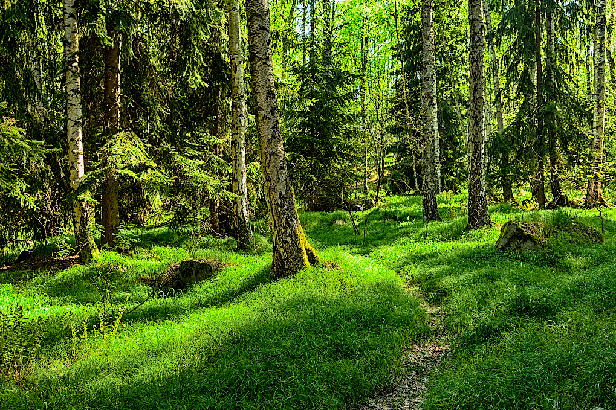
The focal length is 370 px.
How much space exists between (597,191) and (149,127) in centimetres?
1398

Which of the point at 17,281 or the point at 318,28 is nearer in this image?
the point at 17,281

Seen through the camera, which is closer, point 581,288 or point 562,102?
point 581,288

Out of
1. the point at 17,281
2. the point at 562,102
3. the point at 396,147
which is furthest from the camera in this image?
the point at 396,147

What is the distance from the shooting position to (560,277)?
563 cm

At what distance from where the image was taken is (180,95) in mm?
11501

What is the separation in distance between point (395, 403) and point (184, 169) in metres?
7.36

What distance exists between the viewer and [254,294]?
243 inches

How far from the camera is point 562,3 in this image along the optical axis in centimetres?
1359

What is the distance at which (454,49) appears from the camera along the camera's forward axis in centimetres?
1880

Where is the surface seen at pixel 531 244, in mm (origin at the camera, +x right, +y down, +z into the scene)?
(4288, 755, 7036)

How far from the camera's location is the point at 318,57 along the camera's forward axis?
15471mm

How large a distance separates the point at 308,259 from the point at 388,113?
1090 cm

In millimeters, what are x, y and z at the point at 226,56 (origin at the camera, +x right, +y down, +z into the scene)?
(-2568, -4680, 11522)

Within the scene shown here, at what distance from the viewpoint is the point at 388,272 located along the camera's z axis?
7.18 m

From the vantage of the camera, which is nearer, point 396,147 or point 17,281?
point 17,281

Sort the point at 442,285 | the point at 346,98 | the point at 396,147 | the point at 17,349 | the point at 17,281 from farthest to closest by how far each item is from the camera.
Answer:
the point at 396,147 → the point at 346,98 → the point at 17,281 → the point at 442,285 → the point at 17,349

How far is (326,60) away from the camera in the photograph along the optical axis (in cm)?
1607

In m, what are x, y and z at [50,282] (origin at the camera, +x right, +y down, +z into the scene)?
(-5.24, 1.59, 7.46)

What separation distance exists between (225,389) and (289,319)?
4.70ft

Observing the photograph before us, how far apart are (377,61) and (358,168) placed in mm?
16549

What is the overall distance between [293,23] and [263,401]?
56.8 feet

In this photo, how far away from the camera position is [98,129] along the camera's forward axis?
31.3ft
